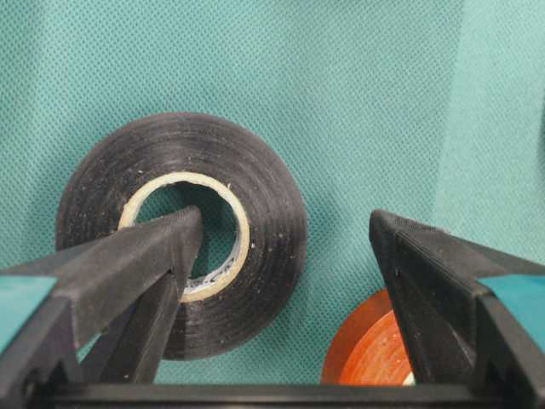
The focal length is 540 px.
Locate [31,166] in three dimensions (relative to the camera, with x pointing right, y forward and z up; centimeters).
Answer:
(-7.0, 16.2, 1.0)

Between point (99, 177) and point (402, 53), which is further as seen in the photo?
point (402, 53)

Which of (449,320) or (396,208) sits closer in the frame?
(449,320)

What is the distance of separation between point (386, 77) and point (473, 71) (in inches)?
1.18

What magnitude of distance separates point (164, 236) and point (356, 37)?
8.9cm

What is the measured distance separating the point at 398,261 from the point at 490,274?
0.130 ft

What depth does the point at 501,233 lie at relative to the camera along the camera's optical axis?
0.183 meters

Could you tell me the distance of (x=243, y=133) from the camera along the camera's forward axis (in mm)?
153

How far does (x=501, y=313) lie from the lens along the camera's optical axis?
0.089m

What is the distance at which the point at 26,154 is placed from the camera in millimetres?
162

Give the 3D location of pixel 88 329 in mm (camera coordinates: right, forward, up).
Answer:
(-31, 96, -23)

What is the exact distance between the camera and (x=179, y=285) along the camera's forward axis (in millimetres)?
153

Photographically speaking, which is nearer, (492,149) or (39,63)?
(39,63)

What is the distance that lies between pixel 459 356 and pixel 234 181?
0.073 metres

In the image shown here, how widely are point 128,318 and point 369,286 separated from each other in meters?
0.081

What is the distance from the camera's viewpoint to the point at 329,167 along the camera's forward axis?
0.572 ft

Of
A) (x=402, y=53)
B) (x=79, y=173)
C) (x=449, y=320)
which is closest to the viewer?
(x=449, y=320)

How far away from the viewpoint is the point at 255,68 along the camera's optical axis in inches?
6.66

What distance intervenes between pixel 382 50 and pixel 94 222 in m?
0.104

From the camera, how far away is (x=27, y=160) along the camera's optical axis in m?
0.162

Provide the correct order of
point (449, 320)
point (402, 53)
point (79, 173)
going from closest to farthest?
point (449, 320)
point (79, 173)
point (402, 53)

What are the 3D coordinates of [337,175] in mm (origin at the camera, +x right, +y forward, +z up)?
(24, 175, 8)

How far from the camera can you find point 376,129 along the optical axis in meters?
0.175
